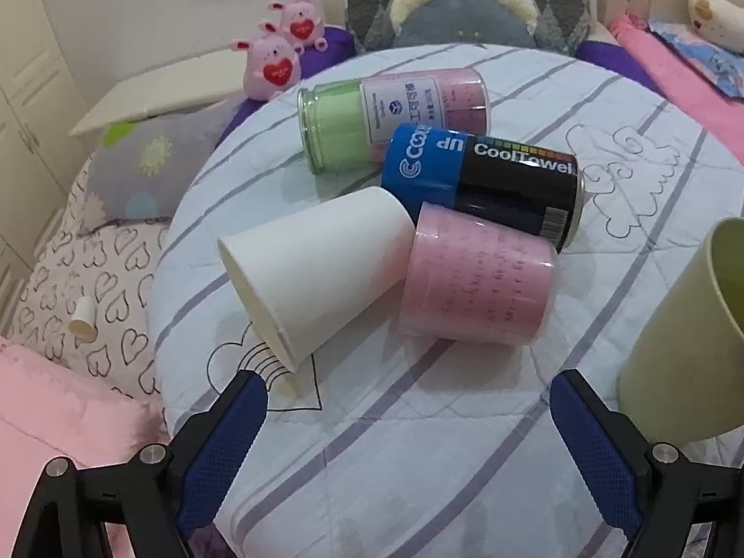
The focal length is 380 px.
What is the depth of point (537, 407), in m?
0.17
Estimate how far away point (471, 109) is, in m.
0.24
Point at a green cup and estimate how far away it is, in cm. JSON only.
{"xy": [720, 344], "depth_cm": 9.2}
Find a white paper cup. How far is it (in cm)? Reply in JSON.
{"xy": [315, 270], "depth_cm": 15.9}
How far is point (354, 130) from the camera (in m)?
0.24
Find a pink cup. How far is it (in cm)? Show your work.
Position in the image: (477, 276)
Edge pixels: (408, 265), (550, 296)
Apparent size = √((550 − 408)² + (296 − 265)²) = 145 px
Physical size ≈ 6.4 cm
Distance = focal length × physical size ÷ apparent size = 380 × 6.4 ÷ 145 = 16.8 cm
